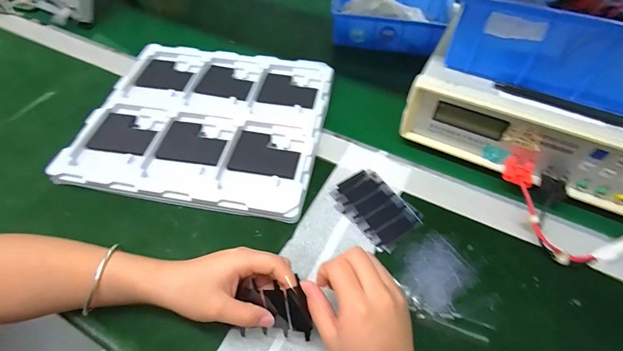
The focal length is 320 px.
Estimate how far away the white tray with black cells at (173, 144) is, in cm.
47.3
